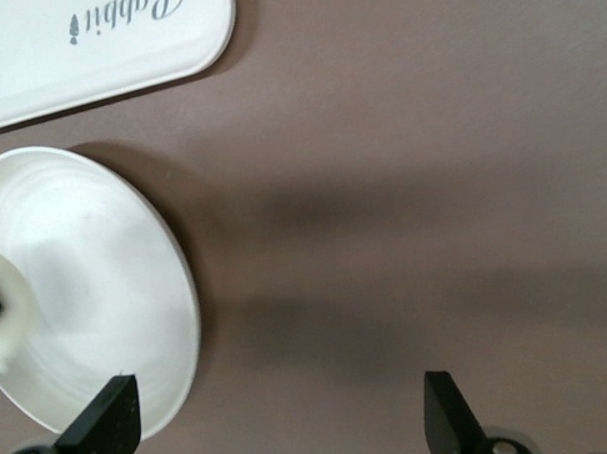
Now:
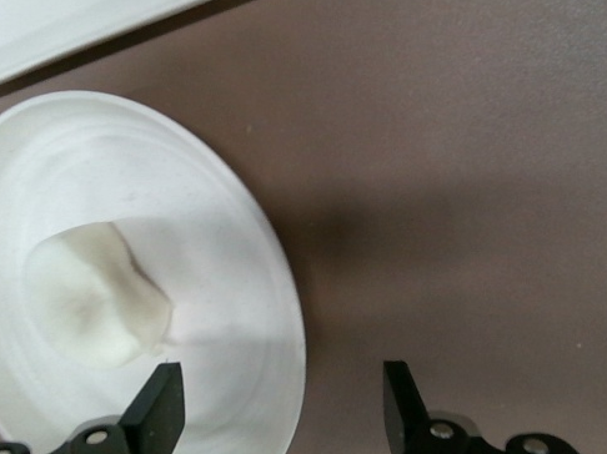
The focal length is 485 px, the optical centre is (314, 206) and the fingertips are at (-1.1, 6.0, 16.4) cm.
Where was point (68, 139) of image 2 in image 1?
[43, 172]
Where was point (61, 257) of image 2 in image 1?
[37, 256]
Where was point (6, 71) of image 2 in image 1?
out of view
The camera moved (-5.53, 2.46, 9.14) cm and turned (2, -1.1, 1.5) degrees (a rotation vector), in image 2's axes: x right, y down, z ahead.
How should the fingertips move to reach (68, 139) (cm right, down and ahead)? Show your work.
Same point in image 1: (43, 172)
Lens distortion: small
Without the rotation = (43, 172) rotated by (-2, 1.1, -1.5) degrees = (55, 196)
Disparity in y = 196 - 139 = 57 px
Pixels from centre = 196 - 206 = -10 px
Depth = (focal length × move down - pixels from centre × move ahead) / disparity = (485 × 2.46 - (-10) × 9.14) / 57 = (1193.1 - (-91.4)) / 57 = 1284.5 / 57 = 22.5 cm
Right of the camera = (x - centre x) × depth / focal length = (68 - 314) × 22.5 / 485 = -11.4 cm
Down from the camera = (y - centre y) × depth / focal length = (139 - 206) × 22.5 / 485 = -3.1 cm
Offset = (right, down, depth) - fingertips = (-11.4, -3.1, 22.5) - (-1.1, 6.0, 16.4) = (-10.3, -9.1, 6.1) cm
Is that point where the fingertips would close? no
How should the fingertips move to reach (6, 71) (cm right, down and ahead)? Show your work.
Same point in image 1: out of view, so can't triangulate
Depth ≈ 22.7 cm
Right of the camera ≈ -14.6 cm
Down from the camera ≈ -6.4 cm
Offset = (right, down, depth) - fingertips = (-14.6, -6.4, 22.7) - (-1.1, 6.0, 16.4) = (-13.5, -12.4, 6.3) cm
Is that point where the fingertips would close? no
